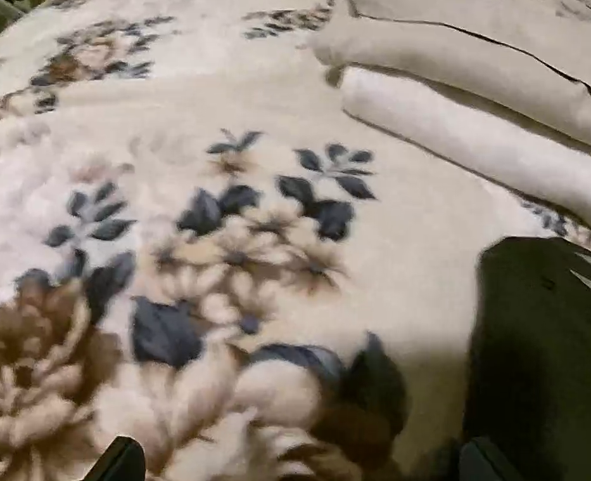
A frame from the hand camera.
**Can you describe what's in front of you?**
A cream-colored cloth printed with flowers and dark leaves is spread out, with pale folded fabric at the upper right and a dark piece of fabric at the right edge.

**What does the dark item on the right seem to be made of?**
Fabric

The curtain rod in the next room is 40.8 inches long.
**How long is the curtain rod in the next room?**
The curtain rod is 40.8 inches long.

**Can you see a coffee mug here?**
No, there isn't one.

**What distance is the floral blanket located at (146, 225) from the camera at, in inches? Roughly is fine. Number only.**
10

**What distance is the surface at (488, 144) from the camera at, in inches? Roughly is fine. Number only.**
10

